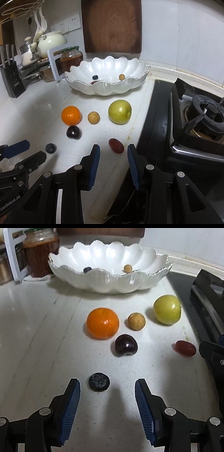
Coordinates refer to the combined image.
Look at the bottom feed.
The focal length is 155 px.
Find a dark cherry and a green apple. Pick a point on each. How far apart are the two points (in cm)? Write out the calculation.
Dark cherry: pixel (126, 345), depth ≈ 18.7 cm
Green apple: pixel (167, 309), depth ≈ 21.7 cm
Gap across the image ≈ 8.5 cm
Depth gap = 21.7 - 18.7 = 3.0 cm
Distance = √(gap across the image² + depth gap²) = √(8.5² + 3.0²) = 9.0 cm
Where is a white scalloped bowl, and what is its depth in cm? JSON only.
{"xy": [149, 282], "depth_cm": 26.9}
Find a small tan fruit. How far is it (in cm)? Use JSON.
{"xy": [136, 321], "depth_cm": 22.0}
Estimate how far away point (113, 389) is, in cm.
16.8
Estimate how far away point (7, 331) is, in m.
0.23
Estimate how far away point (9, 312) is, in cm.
27.0
